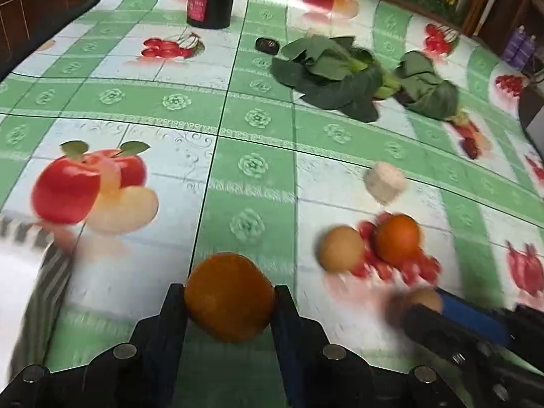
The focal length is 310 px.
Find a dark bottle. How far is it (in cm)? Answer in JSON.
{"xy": [210, 0], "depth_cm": 30.0}
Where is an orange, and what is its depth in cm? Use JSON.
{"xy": [229, 297], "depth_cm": 10.3}
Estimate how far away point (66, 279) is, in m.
0.15
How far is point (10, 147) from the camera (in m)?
0.20
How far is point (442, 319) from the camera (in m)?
0.12
